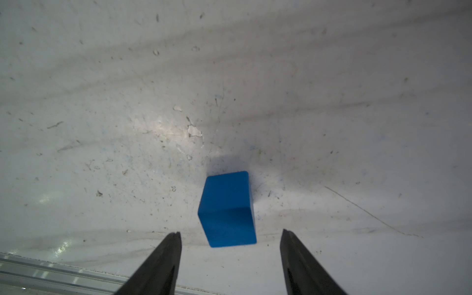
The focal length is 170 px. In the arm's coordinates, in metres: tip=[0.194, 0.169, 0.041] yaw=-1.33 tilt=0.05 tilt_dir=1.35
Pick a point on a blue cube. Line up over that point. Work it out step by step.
Blue cube: at (225, 209)
Spot straight below the gripper: (233, 238)
Gap right in the picture ≈ -0.005 m
Gap up in the picture ≈ 0.021 m
Picture right, in the arm's axes = (cos(yaw), sin(yaw)) = (cos(-1.33), sin(-1.33)) = (0.238, -0.971)
Picture up, in the arm's axes = (-sin(yaw), cos(yaw)) = (0.971, 0.238)
Move = gap right * picture right + gap up * picture up = -0.005 * (0.238, -0.971) + 0.021 * (0.971, 0.238) = (0.019, 0.010) m
New position = tip + move = (0.194, 0.169) + (0.019, 0.010) = (0.213, 0.179) m
Length of the move = sqrt(0.019^2 + 0.010^2) = 0.021 m
Lined up before the move (within 0.02 m)? 0.021 >= 0.02, so no
